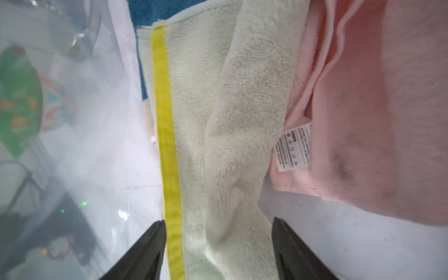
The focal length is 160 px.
Prompt: With depth held fixed, what translation aligns the gripper with the cream yellow-striped folded towel near (230, 121)?
a. right by 7 mm / up by 47 mm b. right by 7 mm / down by 47 mm
Response: a

Prompt: Tell me how much farther the gripper must advance to line up with the cream yellow-striped folded towel near (230, 121).
a. 29 mm b. 48 mm
Response: b

